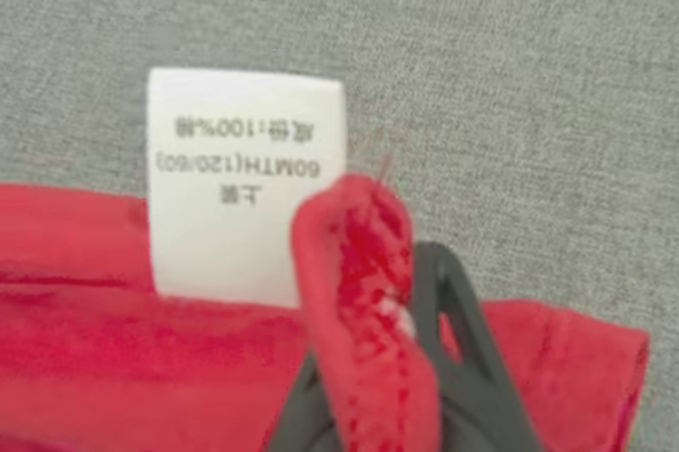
The white care label near column 247, row 180 is roughly 0.02 meters across.
The white care label near column 247, row 180 sits 0.10 meters from the camera.
